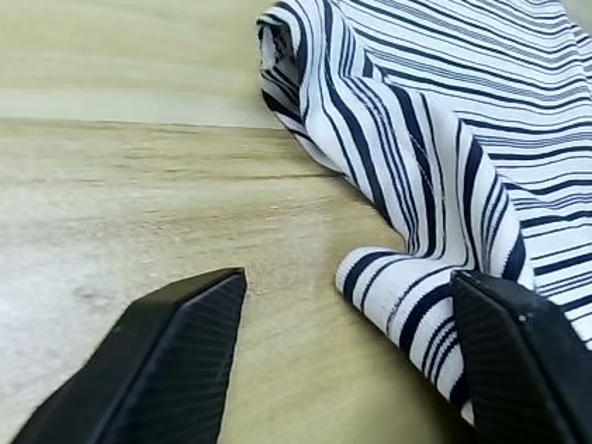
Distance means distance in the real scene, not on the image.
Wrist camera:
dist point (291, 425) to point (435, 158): 3.3 in
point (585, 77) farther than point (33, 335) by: 8.0 in
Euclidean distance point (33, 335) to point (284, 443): 2.0 in
